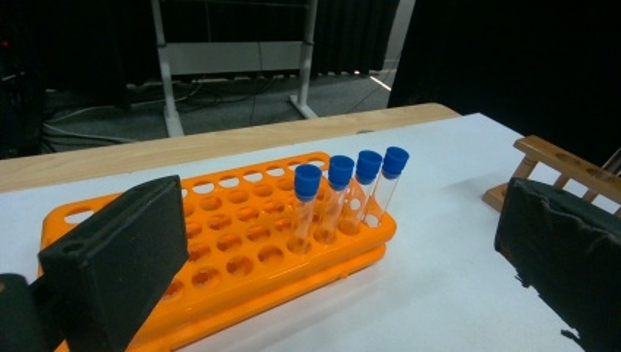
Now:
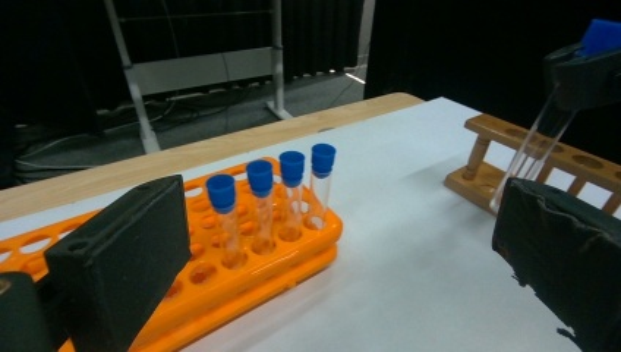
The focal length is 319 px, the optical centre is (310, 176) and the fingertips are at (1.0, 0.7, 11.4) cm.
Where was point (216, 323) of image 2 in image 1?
[268, 305]
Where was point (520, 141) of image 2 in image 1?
[568, 166]
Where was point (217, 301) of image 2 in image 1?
[267, 287]
